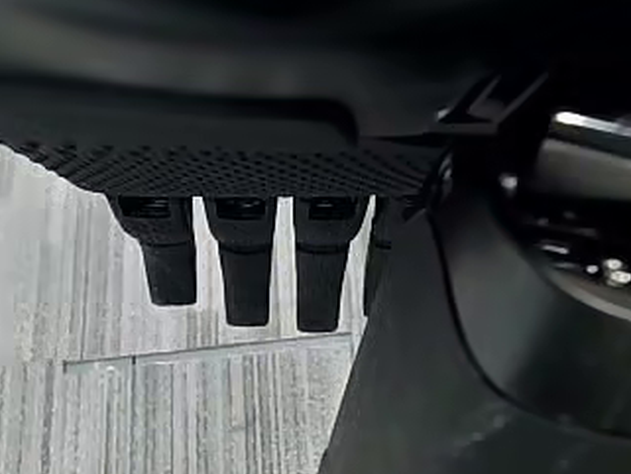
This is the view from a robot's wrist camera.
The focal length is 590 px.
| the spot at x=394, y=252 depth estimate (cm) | 6.8 |
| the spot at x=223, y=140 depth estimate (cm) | 6.3 |
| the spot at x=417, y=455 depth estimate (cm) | 6.1 |
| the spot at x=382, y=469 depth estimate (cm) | 6.5 |
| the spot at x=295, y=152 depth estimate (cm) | 6.6 |
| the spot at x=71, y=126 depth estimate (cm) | 6.1 |
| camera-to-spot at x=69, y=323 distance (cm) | 56.9 |
